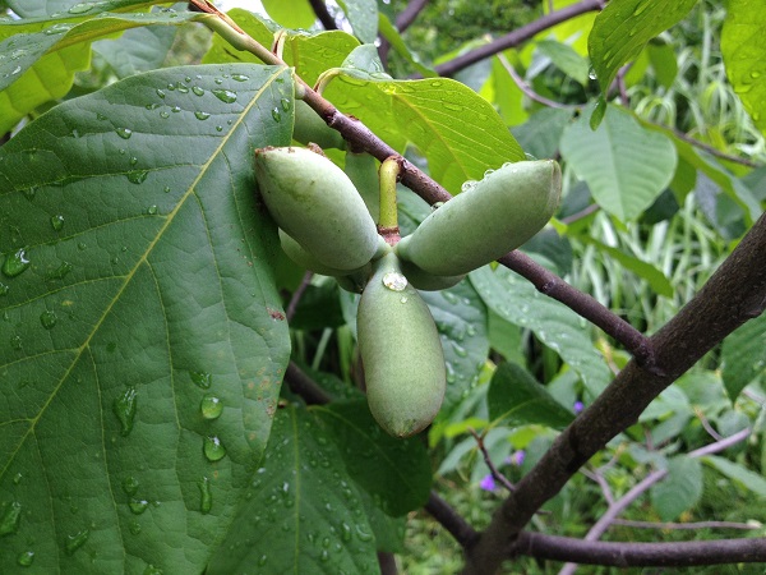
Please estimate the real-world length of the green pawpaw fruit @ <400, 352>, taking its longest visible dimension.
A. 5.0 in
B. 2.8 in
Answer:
B
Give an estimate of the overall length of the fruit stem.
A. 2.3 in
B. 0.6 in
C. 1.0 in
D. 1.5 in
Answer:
D
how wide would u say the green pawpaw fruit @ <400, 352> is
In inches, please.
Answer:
1.3 in
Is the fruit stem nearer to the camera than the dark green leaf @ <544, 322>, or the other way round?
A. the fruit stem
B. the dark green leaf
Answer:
A
